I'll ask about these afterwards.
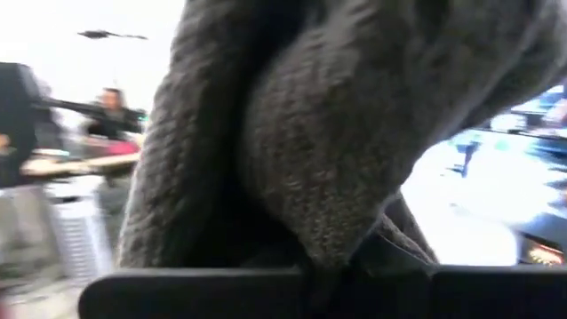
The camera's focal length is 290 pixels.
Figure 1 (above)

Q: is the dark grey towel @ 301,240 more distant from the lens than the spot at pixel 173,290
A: Yes
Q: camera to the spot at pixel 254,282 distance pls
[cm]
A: 3.5 centimeters
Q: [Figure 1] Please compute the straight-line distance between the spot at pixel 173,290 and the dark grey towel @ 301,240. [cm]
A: 3.7 centimeters
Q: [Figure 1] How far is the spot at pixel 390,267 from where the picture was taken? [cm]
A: 5.8 centimeters
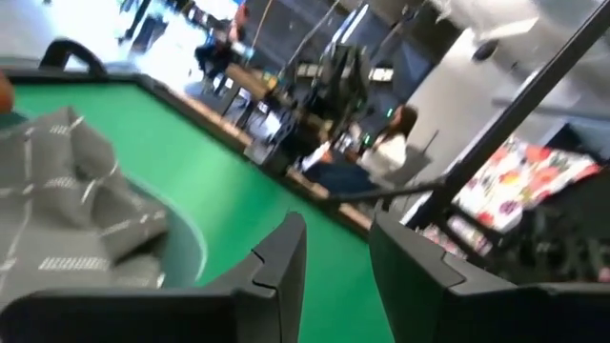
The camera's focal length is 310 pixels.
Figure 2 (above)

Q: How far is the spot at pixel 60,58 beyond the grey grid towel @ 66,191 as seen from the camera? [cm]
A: 41.1 centimeters
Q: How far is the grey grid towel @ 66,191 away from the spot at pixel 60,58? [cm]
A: 57.4 centimeters
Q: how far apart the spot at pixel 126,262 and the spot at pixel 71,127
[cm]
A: 8.0 centimeters
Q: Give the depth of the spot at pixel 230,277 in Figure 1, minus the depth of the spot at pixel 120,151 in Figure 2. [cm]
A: -41.5 centimeters
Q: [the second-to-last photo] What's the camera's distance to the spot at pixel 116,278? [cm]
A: 3.5 centimeters
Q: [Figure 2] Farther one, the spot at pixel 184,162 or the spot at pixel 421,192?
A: The spot at pixel 421,192
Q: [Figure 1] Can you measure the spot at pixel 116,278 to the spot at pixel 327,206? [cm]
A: 4.5 centimeters
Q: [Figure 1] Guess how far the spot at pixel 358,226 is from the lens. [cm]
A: 6.8 centimeters
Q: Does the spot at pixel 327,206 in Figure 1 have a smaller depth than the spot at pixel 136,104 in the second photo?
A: Yes
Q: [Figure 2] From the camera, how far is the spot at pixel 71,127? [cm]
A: 16.7 centimeters
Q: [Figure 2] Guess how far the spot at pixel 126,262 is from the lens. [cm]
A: 16.7 centimeters
